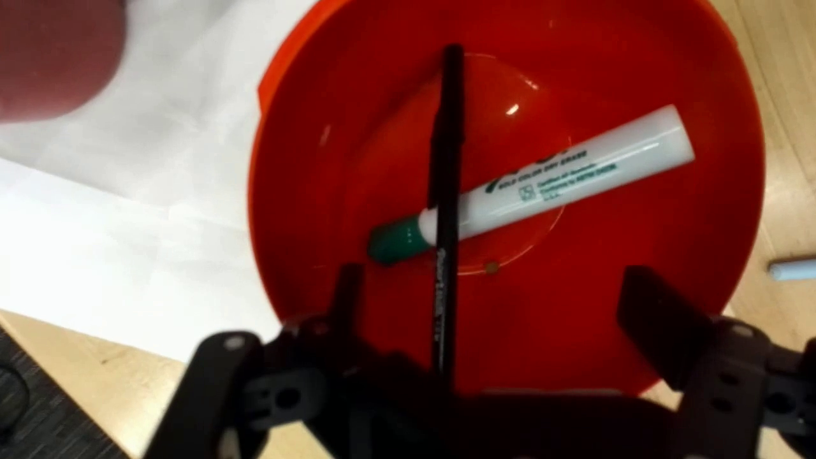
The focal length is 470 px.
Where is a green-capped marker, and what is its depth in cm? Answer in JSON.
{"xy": [398, 243], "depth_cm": 18.8}
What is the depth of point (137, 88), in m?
0.193
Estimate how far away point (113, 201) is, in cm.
20.3
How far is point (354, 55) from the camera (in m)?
0.144
